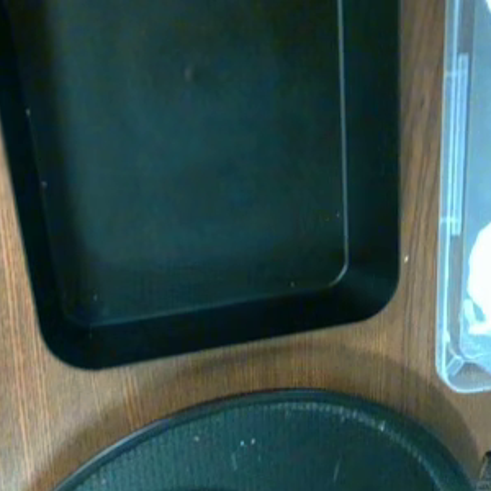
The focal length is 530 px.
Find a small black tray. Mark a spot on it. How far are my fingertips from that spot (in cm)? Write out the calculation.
Where the fingertips would meet: at (218, 484), depth ≈ 9.5 cm
Small black tray: at (200, 113), depth ≈ 27.9 cm
Forward = object depth - fingertip depth = 27.9 - 9.5 = 18.4 cm
Right of the fingertips ≈ -1.1 cm
Down from the fingertips ≈ -13.0 cm
Straight-line distance = √(forward² + right² + down²) = √(18.4² + (-1.1)² + (-13.0)²) = 22.6 cm
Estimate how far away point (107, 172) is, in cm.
27.4
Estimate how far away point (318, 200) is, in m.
0.31
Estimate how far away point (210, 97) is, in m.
0.28
